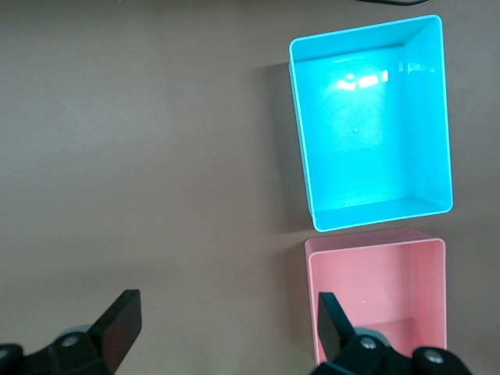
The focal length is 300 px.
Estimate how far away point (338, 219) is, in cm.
54.8
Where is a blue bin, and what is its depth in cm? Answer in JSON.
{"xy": [371, 121], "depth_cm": 58.5}
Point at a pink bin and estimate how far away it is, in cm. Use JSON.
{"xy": [375, 297], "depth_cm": 64.0}
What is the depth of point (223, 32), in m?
0.561
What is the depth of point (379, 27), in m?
0.474
